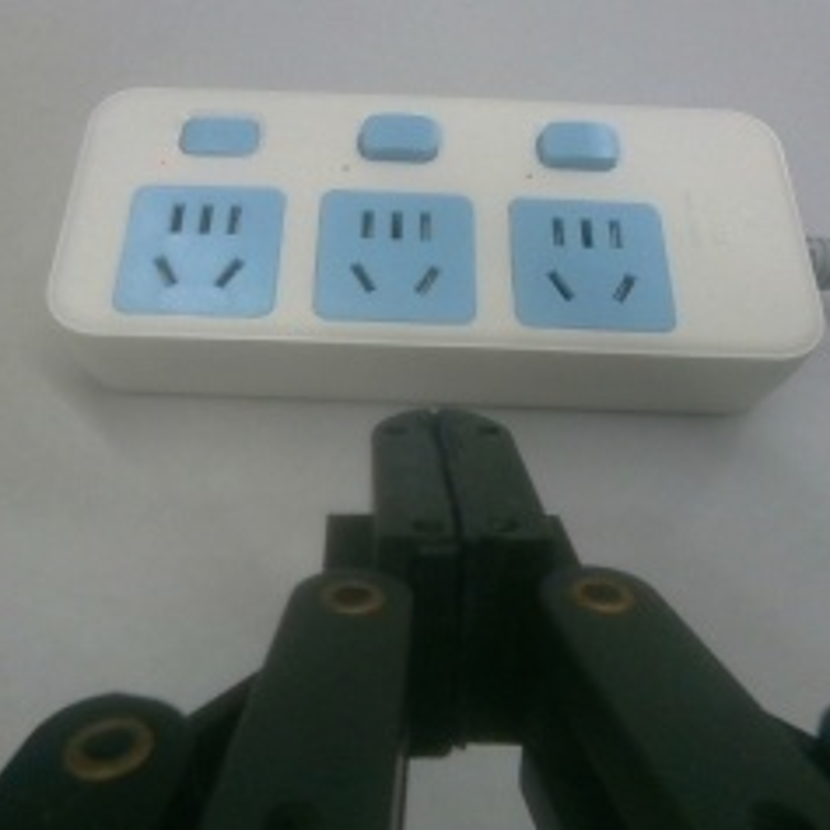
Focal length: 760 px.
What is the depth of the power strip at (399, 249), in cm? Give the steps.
Physical span ≈ 16.3 cm
Edges: (66, 238), (808, 264)
Span in pixels = √((808 − 66)² + (264 − 238)²) = 742 px
Distance = focal length × physical span / span in pixels = 760 × 16.3 / 742 = 16.7 cm
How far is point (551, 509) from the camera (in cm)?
17.3
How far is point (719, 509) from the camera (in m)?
0.174
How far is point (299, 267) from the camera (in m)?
0.163
